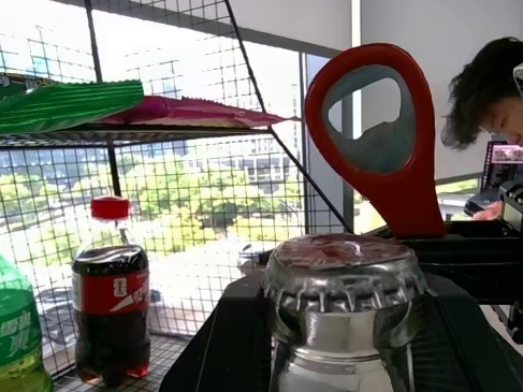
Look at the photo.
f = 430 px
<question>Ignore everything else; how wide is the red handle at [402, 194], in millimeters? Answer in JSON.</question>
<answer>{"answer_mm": 31}</answer>
